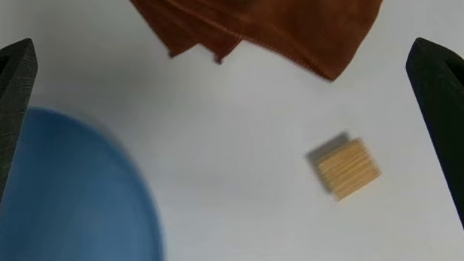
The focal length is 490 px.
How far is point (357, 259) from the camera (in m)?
0.340
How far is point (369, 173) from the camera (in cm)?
33.7
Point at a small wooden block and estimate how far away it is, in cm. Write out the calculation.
Position in the image: (345, 167)
Edge pixels: (323, 183), (369, 155)
Size in pixels = sqrt((369 - 323)^2 + (183 - 155)^2) = 54 px
True size ≈ 3.8 cm
Distance from the camera = focal length * true size / size in pixels = 490 * 3.8 / 54 = 34.5 cm
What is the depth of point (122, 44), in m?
0.371
